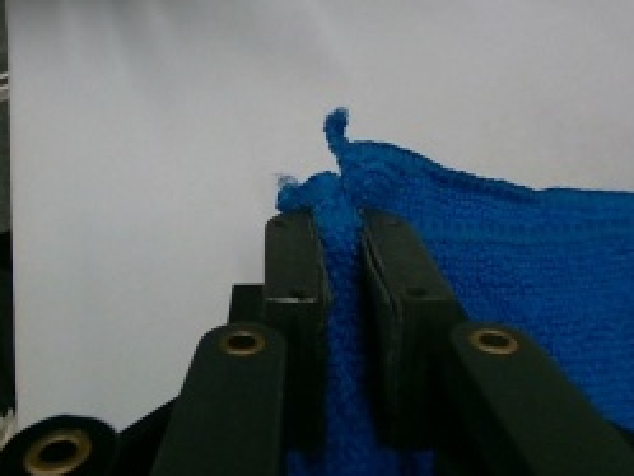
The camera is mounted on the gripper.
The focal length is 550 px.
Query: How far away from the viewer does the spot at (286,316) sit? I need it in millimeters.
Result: 82
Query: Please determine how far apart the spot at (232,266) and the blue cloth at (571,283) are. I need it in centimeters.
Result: 9.0
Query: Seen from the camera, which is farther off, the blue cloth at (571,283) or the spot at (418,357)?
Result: blue cloth at (571,283)
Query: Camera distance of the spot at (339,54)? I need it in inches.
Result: 8.1
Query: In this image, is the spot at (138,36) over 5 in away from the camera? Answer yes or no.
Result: Yes
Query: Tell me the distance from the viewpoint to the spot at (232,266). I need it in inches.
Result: 6.3
